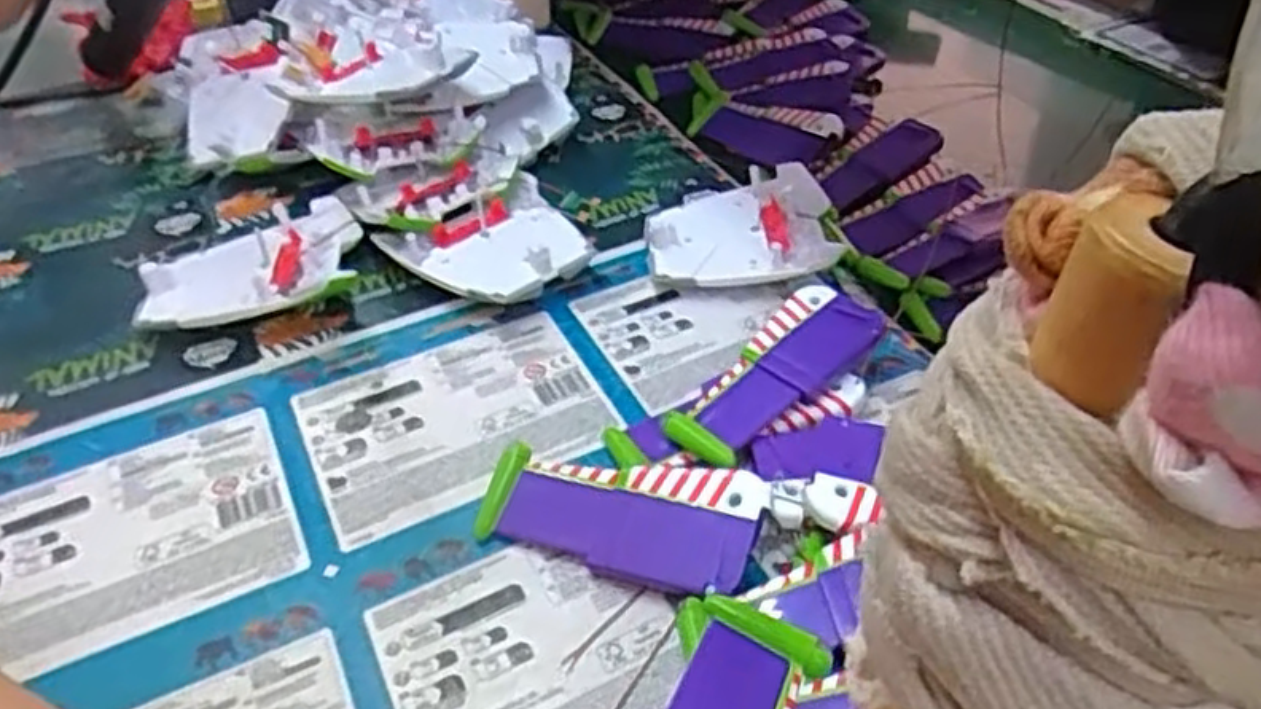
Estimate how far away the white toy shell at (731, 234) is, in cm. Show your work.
Endpoints: (649, 269), (831, 206)
Physical size ≈ 11.5 cm
Apparent size = √((831 - 649)² + (269 - 206)²) = 193 px
Focal length ≈ 1020 px
Distance = focal length · physical size / apparent size = 1020 · 11.5 / 193 = 60.8 cm
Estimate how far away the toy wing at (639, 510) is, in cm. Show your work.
Endpoints: (480, 504), (759, 536)
Physical size ≈ 11.9 cm
Apparent size = √((759 - 480)² + (536 - 504)²) = 281 px
Distance = focal length · physical size / apparent size = 1020 · 11.9 / 281 = 43.2 cm
